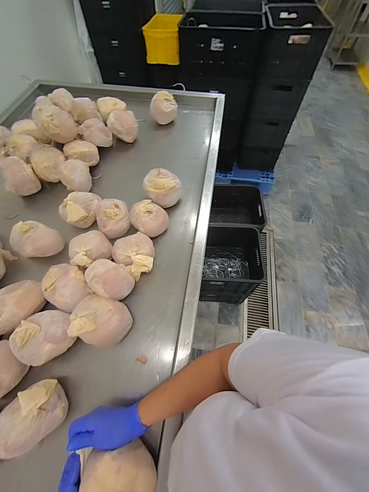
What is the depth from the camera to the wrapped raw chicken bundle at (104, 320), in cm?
49.9
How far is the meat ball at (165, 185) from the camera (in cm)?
69.1
